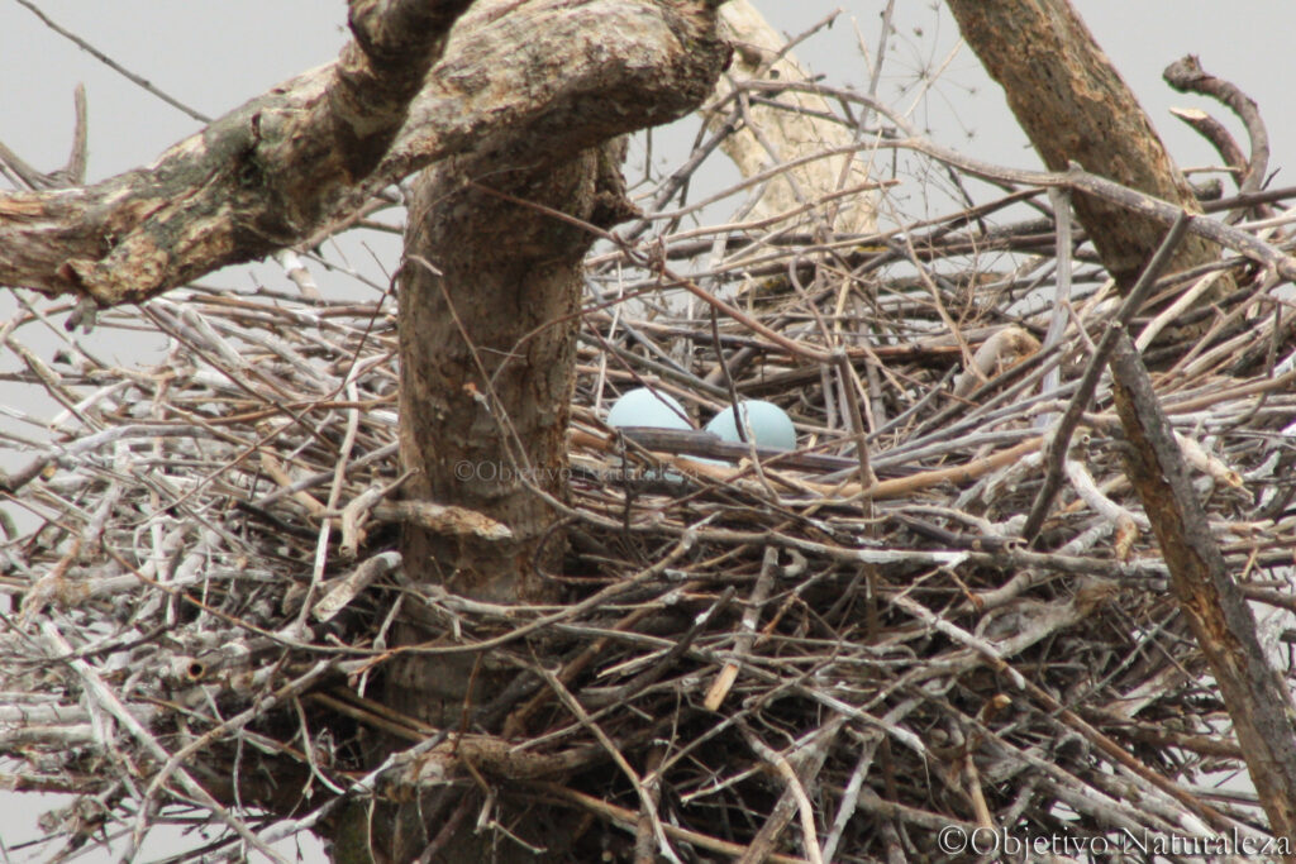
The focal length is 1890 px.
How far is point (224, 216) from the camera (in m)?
0.790
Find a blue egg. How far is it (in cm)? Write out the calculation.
Location: (757, 424)
Opposite edges: (711, 418), (796, 430)
Apparent span = √((796 − 711)² + (430 − 418)²) = 86 px
Real span ≈ 5.5 cm
Depth = focal length × real span / apparent span = 1890 × 5.5 / 86 = 120.9 cm
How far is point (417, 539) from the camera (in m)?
1.072
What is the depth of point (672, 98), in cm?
89.0
